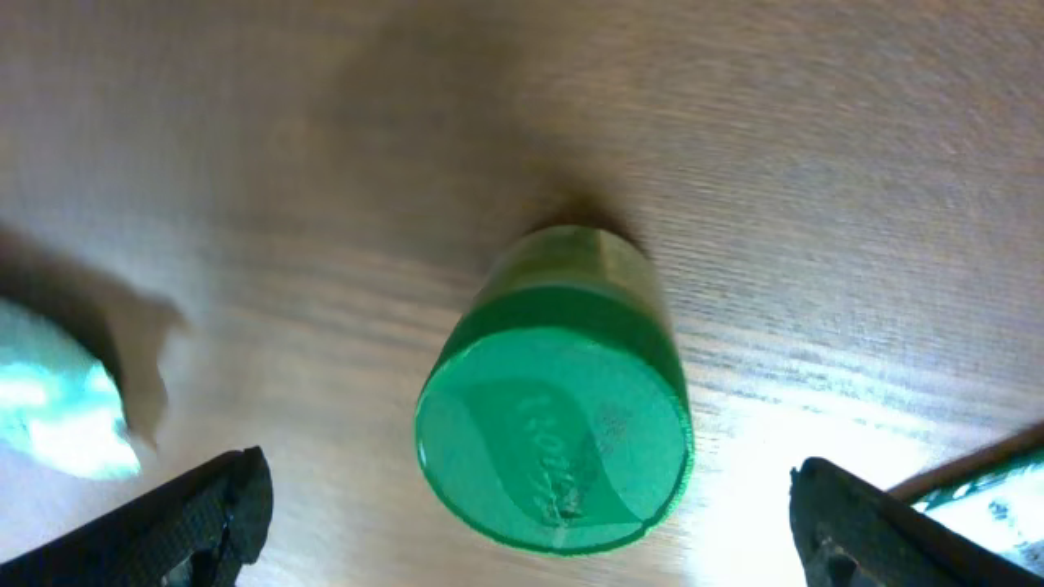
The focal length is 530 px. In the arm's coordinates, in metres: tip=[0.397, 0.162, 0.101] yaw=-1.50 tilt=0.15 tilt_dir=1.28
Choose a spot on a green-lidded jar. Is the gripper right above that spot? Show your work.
Green-lidded jar: pixel (557, 424)
Spot straight below the gripper: (532, 409)
Error right in the picture ≈ 0.006 m
Error up in the picture ≈ -0.003 m
Picture right, in the arm's axes = (cos(yaw), sin(yaw)) = (cos(-1.50), sin(-1.50)) = (0.071, -0.997)
Picture up, in the arm's axes = (-sin(yaw), cos(yaw)) = (0.997, 0.071)
Move = error right · picture right + error up · picture up = 0.006 · (0.071, -0.997) + (-0.003) · (0.997, 0.071) = (-0.003, -0.006) m
Target = tip + move = (0.397, 0.162) + (-0.003, -0.006) = (0.394, 0.156) m
Length of the move = √((-0.003)² + (-0.006)²) = 0.007 m
Lined up (within 0.02 m)? 0.007 < 0.02, so yes
